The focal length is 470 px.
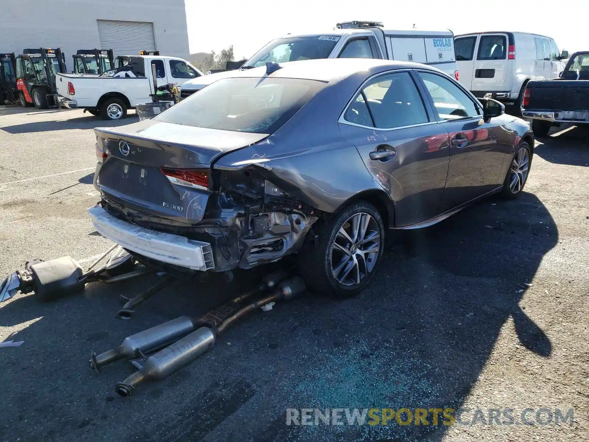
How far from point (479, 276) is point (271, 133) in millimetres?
2235

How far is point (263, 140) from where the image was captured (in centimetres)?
304

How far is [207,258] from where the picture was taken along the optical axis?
9.51 ft

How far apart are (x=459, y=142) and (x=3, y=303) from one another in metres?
4.09

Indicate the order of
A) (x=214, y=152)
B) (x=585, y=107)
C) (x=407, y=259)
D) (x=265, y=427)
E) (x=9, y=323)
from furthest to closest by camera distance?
(x=585, y=107), (x=407, y=259), (x=9, y=323), (x=214, y=152), (x=265, y=427)

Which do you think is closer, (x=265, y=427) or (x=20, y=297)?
(x=265, y=427)

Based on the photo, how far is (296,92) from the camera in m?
3.49

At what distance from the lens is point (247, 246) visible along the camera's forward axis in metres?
3.03

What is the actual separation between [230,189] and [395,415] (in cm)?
159

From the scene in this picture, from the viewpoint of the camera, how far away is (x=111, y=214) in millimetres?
3500

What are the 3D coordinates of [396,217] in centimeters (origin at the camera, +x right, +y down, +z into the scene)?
(85, -3, 390)

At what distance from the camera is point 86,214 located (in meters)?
5.66

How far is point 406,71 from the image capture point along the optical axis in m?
4.11

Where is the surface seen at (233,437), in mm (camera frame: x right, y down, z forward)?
(-301, 1077, 2326)

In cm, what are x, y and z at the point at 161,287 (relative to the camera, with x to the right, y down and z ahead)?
(-105, 52, 367)

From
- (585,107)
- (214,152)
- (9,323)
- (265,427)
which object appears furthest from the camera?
(585,107)

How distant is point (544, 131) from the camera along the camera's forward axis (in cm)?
1050

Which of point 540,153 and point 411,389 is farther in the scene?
point 540,153

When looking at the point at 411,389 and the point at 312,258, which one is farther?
the point at 312,258

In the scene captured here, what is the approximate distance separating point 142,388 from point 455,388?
179 cm

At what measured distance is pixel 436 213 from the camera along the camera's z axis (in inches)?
174

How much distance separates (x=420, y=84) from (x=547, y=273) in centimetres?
199

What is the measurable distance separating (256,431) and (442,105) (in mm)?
3358
